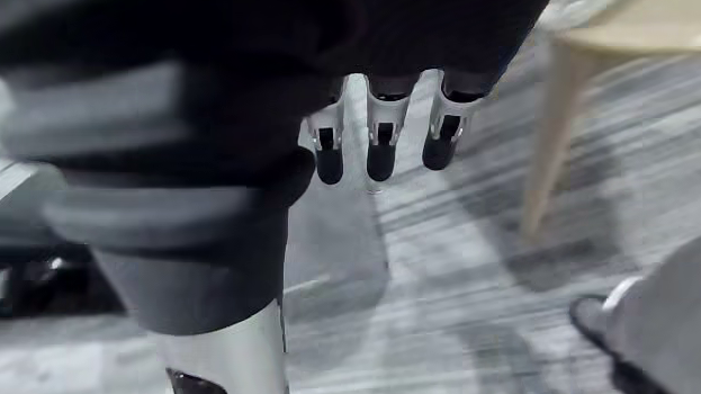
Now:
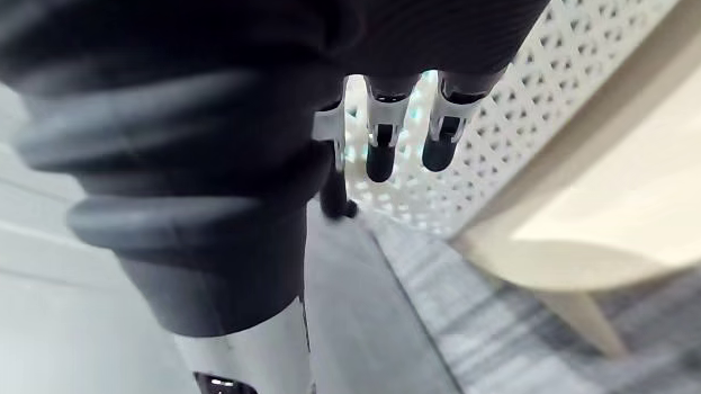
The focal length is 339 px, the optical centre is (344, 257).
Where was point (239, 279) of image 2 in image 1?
on the gripper
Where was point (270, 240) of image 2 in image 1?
on the gripper
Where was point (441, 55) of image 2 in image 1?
on the gripper
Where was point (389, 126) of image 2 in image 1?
on the gripper
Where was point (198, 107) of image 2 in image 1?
on the gripper
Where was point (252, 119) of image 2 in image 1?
on the gripper
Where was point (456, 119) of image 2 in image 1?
on the gripper
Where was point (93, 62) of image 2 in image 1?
on the gripper
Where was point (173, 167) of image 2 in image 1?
on the gripper
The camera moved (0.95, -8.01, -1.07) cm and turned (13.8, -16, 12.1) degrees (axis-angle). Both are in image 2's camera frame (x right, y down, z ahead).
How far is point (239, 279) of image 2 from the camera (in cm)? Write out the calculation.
Same point in image 1: it moves with the camera, so can't triangulate
Depth ≈ 5.6 cm
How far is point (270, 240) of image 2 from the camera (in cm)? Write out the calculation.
Same point in image 1: it moves with the camera, so can't triangulate
Depth ≈ 5.6 cm
